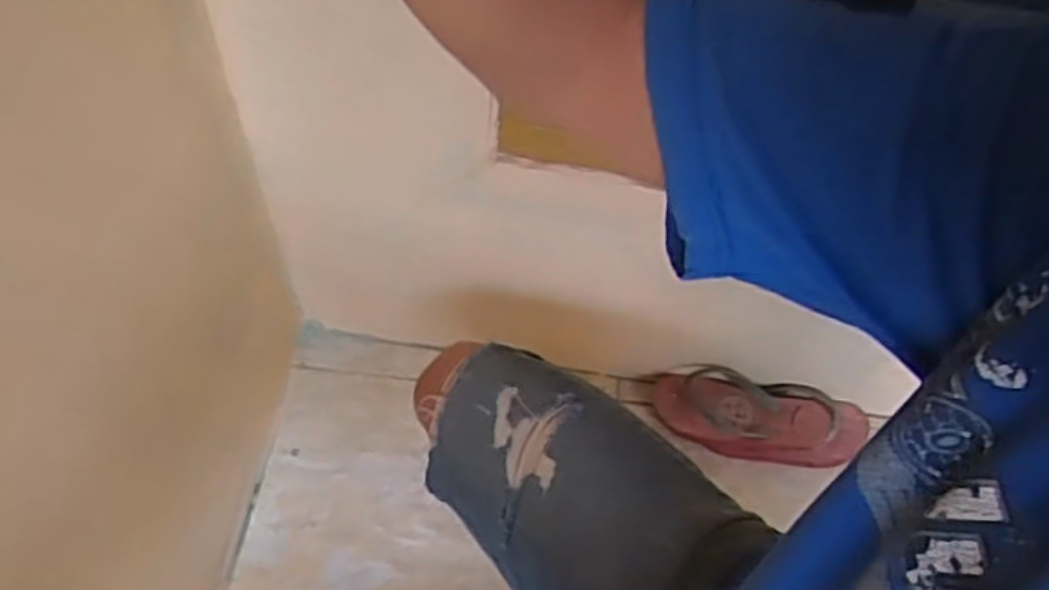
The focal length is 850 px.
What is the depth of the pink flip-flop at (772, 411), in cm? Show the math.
Edge pixels: (648, 390), (865, 442)
True span: about 26.1 cm
Span in the image = sqrt((865 - 648)^2 + (442 - 390)^2) = 223 px
Depth = focal length * true span / span in the image = 850 * 26.1 / 223 = 99.5 cm
